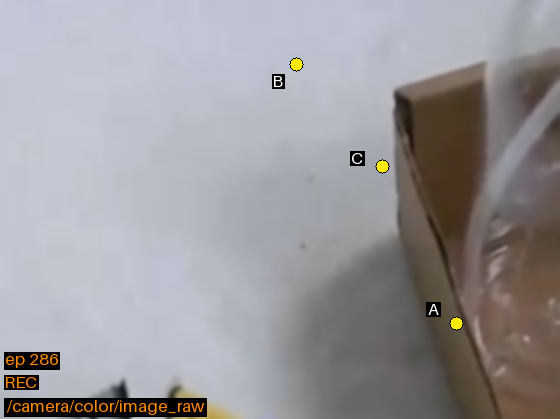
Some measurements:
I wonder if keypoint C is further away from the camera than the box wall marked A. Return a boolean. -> true
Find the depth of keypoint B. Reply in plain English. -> Depth: 9.8 inches.
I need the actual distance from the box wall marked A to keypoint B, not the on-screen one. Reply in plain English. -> 4.7 inches or so.
